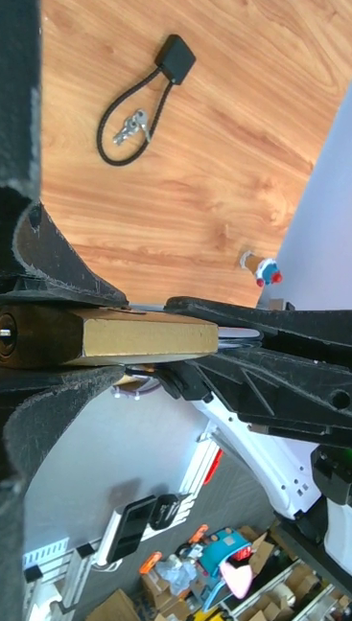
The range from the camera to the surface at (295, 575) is 165.9 inches.
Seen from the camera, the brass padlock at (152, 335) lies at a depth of 4.1 inches.
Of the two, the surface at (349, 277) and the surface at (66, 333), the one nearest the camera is the surface at (66, 333).
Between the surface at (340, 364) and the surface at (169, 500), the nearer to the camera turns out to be the surface at (340, 364).
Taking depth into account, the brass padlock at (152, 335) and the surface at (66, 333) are 0.9 inches apart.
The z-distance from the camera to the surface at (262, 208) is 26.0 inches.
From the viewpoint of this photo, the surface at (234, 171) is 23.0 inches away.
